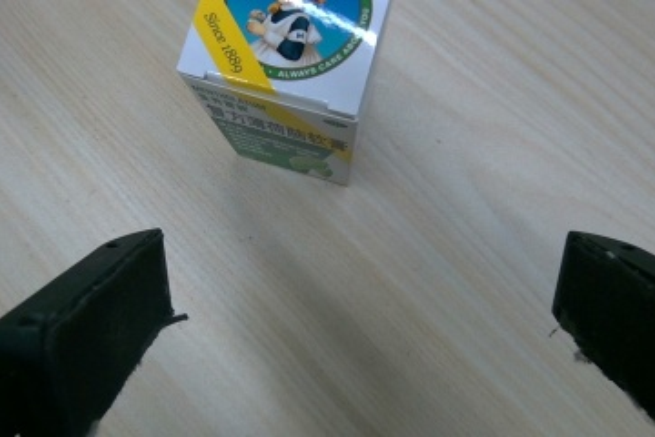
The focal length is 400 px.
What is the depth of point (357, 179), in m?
0.154
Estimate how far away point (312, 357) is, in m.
0.143
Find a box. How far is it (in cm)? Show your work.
Position in the image: (275, 60)
Opposite edges: (183, 49), (364, 92)
Span in pixels = √((364 − 183)² + (92 − 49)²) = 186 px
Real span ≈ 4.5 cm
Depth = focal length × real span ÷ span in pixels = 400 × 4.5 ÷ 186 = 9.7 cm
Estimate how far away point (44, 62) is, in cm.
16.4
